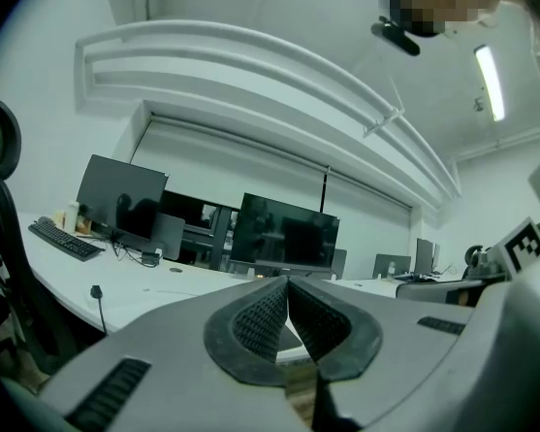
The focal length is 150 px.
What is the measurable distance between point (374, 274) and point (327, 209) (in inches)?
30.33

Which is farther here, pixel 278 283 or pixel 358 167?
pixel 358 167

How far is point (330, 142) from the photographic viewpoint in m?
1.191

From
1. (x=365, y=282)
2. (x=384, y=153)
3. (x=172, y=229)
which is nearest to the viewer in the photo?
(x=172, y=229)

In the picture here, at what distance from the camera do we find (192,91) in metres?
0.871

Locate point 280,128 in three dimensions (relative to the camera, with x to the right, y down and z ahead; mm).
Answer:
(75, -682, 1029)

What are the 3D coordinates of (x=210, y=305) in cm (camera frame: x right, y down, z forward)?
(-3.0, 4.5, 6.6)

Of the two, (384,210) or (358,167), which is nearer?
(358,167)

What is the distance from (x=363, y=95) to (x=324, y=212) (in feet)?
3.293

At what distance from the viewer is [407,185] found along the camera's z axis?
149.4 centimetres

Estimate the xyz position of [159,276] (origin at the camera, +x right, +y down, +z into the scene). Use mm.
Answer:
(-476, 261, 537)

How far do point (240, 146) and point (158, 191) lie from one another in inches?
29.77

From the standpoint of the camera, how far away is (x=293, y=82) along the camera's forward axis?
0.735 meters

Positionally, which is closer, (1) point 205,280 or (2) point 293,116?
(1) point 205,280

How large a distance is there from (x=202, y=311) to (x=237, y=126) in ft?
4.038

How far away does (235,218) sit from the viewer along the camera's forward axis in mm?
1143

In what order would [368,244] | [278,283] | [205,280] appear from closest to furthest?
[278,283], [205,280], [368,244]

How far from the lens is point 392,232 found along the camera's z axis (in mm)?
1601

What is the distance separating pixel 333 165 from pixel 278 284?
1427 millimetres

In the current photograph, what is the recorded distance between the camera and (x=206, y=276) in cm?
70.8

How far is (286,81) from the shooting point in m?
0.736

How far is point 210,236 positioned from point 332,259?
0.892 metres

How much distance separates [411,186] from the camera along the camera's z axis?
148.7 centimetres
